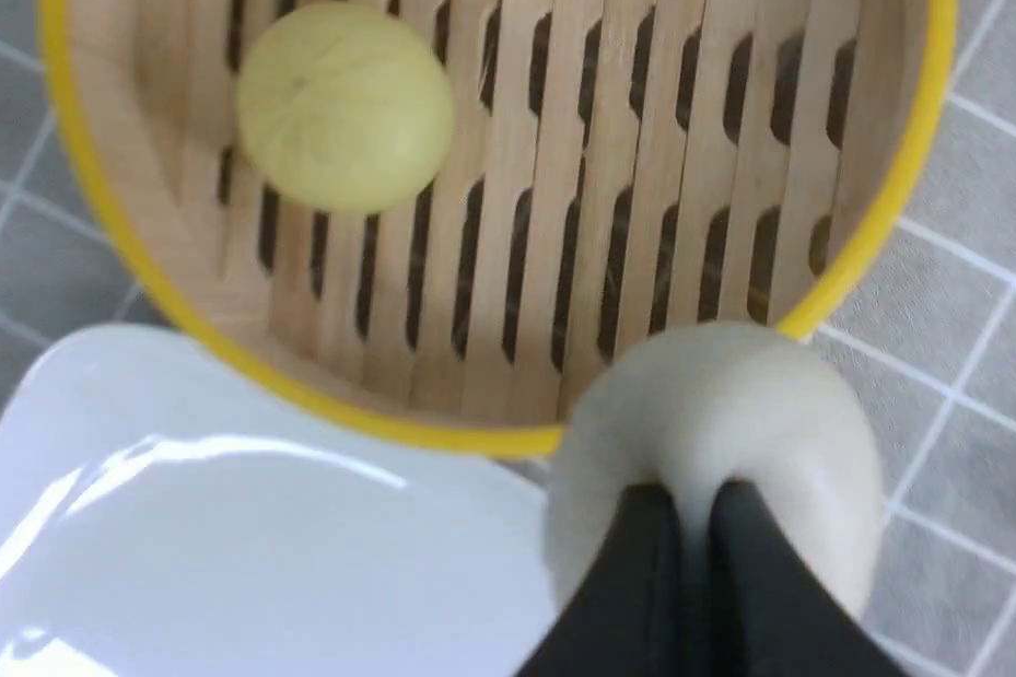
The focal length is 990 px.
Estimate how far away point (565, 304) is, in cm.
27.4
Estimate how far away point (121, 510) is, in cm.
28.2
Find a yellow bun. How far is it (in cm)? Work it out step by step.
Location: (346, 104)
Opposite edges: (237, 103), (454, 111)
Apparent size = sqrt((454 - 237)^2 + (111 - 103)^2) = 217 px
Real size: about 5.3 cm
Distance = focal length * real size / apparent size = 990 * 5.3 / 217 = 24.2 cm
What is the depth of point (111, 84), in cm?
24.6
